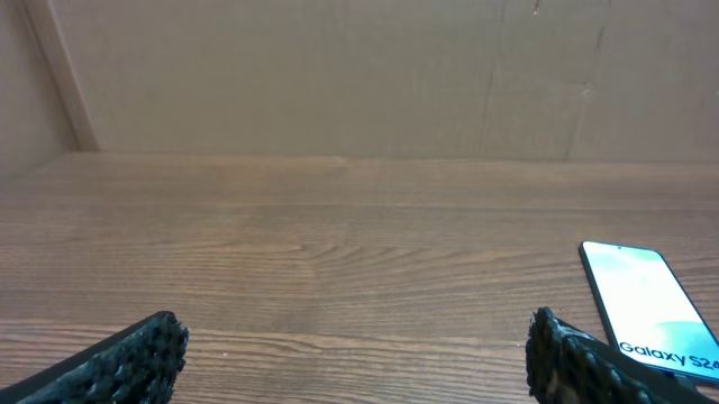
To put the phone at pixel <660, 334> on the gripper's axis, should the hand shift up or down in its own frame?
down
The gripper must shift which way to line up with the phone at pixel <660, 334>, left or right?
right
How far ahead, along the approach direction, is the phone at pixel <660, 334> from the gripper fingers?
roughly 14.2 cm
